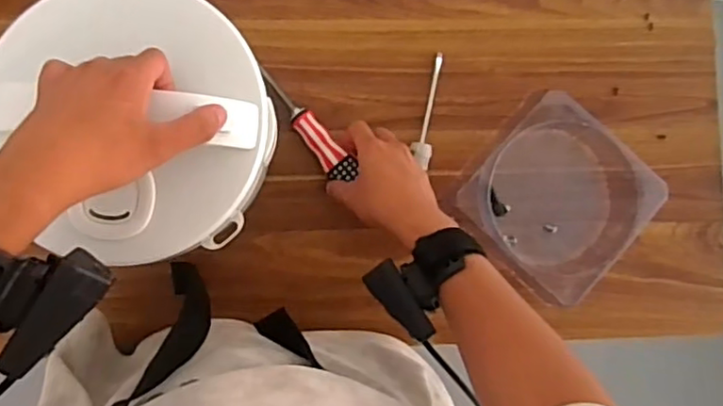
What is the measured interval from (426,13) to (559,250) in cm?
28.8

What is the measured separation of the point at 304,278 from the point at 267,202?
8.8 cm

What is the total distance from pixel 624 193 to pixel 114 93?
0.538 meters

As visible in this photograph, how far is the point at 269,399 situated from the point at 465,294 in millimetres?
173

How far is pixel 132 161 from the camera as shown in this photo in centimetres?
34.4

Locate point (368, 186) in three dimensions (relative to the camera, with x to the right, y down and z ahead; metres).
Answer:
(0.004, -0.017, 0.547)

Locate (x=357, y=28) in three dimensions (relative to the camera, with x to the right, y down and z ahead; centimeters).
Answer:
(-0.5, -18.6, 64.3)

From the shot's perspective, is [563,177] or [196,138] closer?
[196,138]

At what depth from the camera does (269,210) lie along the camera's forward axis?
24.48 inches

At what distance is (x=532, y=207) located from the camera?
2.198ft

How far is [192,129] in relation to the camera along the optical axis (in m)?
0.374

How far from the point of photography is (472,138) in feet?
2.161

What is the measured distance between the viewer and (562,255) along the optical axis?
0.674 metres

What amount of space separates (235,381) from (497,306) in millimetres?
193

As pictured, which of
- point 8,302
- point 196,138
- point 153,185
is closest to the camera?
point 8,302

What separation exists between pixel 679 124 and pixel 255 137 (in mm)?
495

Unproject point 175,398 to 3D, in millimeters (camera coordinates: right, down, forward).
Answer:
(-114, 118, 378)

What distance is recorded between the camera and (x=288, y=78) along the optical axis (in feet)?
2.078

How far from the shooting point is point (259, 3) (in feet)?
2.042

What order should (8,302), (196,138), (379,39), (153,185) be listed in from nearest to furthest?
(8,302) → (196,138) → (153,185) → (379,39)

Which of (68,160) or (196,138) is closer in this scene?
(68,160)

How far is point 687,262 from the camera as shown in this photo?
704 mm
